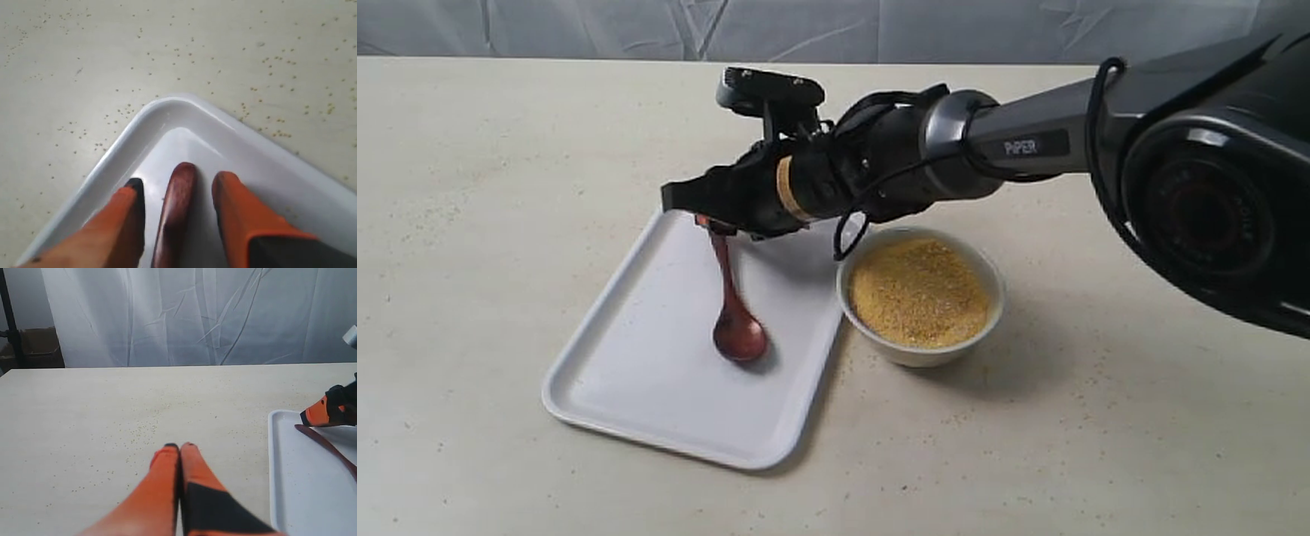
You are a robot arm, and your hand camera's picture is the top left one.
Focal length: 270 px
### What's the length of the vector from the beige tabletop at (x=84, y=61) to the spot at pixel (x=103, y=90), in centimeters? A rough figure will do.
4 cm

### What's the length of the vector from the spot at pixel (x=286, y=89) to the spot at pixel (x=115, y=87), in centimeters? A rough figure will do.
12 cm

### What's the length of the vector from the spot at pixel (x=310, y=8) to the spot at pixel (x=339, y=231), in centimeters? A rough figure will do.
12 cm

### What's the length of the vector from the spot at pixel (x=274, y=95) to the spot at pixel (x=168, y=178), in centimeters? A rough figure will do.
7 cm

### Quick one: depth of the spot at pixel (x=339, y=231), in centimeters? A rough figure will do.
11 cm

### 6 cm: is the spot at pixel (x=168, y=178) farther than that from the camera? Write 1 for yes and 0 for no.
1

